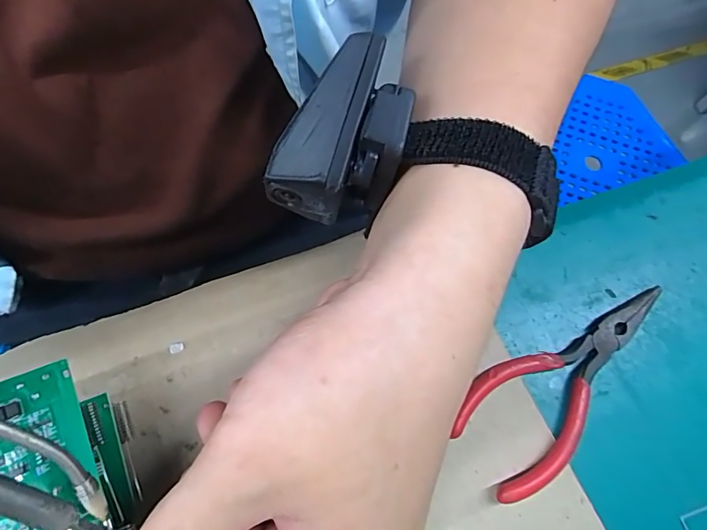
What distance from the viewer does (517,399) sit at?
212 millimetres

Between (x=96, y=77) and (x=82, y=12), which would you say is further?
(x=96, y=77)

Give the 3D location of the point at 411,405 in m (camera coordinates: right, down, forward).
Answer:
(0.015, 0.037, 0.123)

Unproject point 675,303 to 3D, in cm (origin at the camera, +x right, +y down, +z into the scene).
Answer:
(16.1, 1.9, 23.2)

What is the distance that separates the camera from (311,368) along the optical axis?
0.392 ft

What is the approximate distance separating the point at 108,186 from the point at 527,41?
21.1 centimetres

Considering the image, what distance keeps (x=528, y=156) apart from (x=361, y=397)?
0.321 ft

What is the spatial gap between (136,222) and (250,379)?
180 mm

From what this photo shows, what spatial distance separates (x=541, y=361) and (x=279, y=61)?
179mm

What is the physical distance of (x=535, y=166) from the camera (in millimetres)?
154

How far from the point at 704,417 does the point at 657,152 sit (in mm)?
534

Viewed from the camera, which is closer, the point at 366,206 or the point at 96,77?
the point at 366,206

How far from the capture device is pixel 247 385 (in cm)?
12.6

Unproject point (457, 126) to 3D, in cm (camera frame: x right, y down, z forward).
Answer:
(3.6, -4.8, 16.0)

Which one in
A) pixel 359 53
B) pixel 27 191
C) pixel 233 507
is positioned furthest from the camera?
pixel 27 191

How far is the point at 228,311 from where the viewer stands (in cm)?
21.8

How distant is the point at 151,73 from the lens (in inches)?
8.32

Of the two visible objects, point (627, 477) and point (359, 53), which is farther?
point (627, 477)

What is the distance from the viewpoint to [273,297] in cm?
22.4

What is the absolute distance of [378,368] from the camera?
0.399ft

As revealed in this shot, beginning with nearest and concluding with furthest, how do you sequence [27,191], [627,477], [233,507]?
[233,507]
[627,477]
[27,191]

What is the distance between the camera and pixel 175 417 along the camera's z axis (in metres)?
0.198

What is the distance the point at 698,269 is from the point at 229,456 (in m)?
0.248
